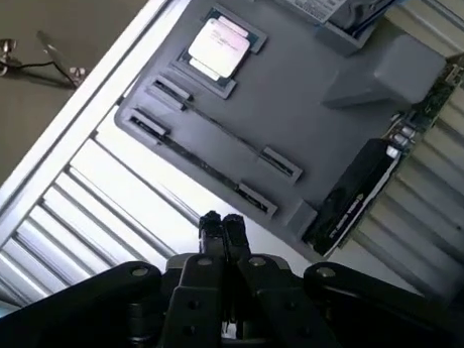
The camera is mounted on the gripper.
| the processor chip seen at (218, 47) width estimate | 4.2 cm |
